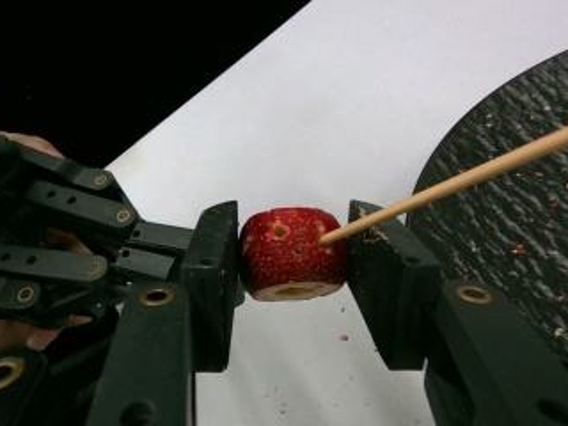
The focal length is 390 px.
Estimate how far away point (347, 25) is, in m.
0.374
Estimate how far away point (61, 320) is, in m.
0.165
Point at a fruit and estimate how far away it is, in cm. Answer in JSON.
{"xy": [291, 270], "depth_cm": 9.1}
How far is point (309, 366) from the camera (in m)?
0.184
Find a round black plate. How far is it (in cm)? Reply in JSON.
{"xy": [538, 233], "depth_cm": 15.4}
